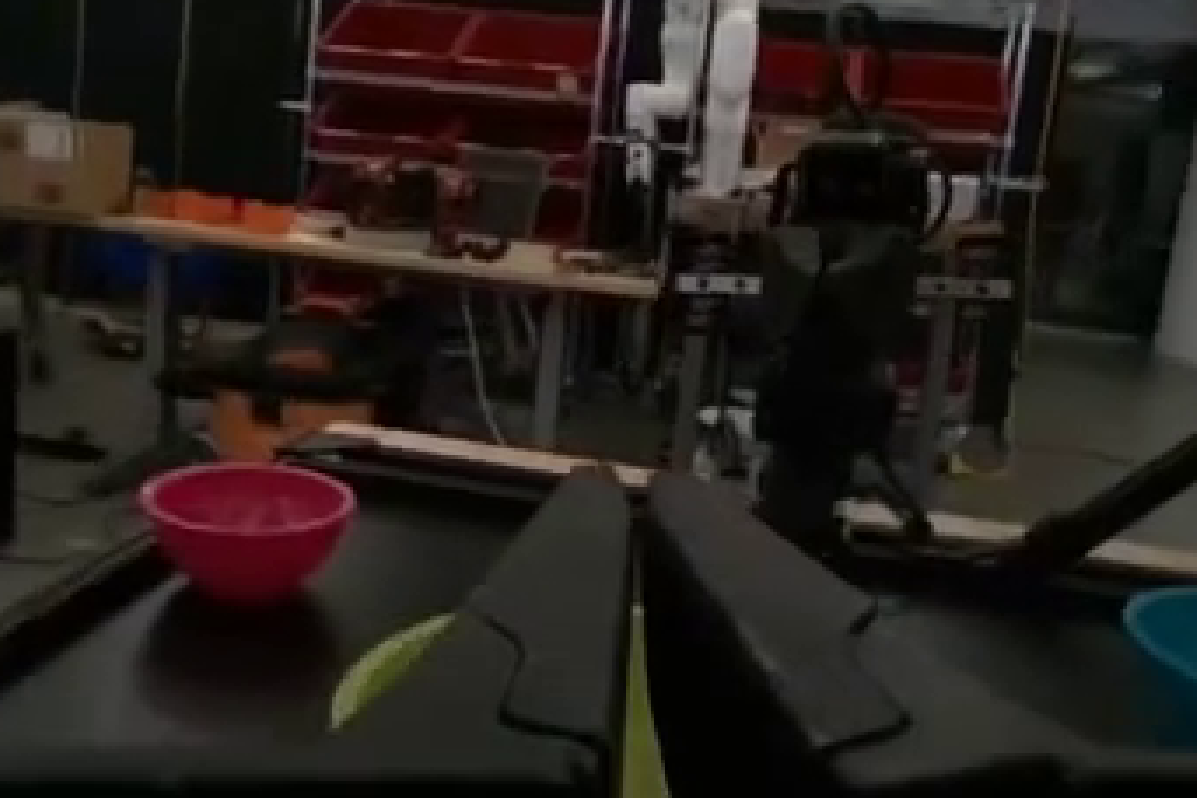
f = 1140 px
the red bowl grasp width	10cm
the red bowl camera distance	61cm
